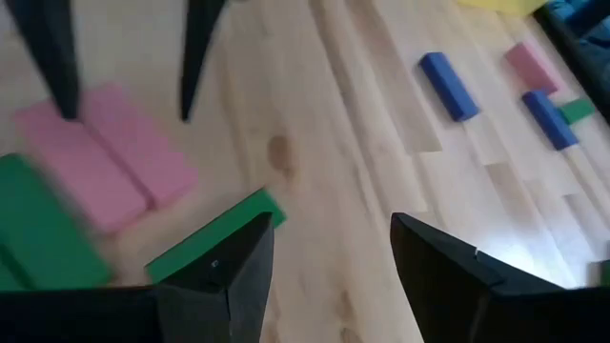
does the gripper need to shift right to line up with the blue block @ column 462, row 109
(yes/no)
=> yes
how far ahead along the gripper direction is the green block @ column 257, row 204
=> Roughly 65 millimeters ahead of the tips.
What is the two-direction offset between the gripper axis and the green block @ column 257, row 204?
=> To line the gripper up with the green block @ column 257, row 204 in its own frame, it should move 42 millimeters left and 25 millimeters down.
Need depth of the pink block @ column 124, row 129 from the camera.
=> The camera is 166 millimeters from the pink block @ column 124, row 129.
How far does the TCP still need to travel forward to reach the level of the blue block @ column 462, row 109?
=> Close to 196 millimeters.
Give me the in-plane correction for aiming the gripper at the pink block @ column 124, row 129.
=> You'd go 112 millimeters left and 19 millimeters up.
